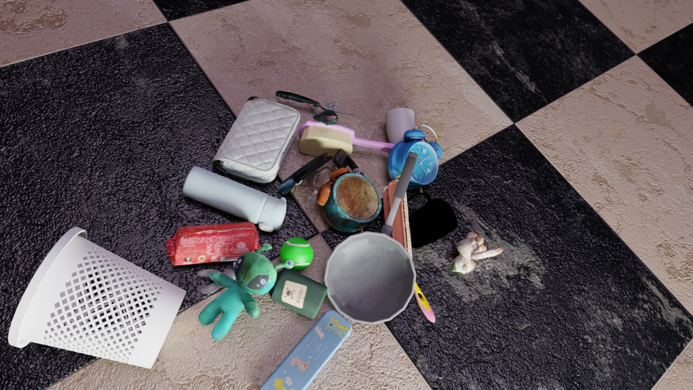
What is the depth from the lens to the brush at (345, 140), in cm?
113.0
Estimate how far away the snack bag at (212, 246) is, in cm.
94.1
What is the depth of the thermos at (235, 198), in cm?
100.5
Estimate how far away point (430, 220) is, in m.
1.038
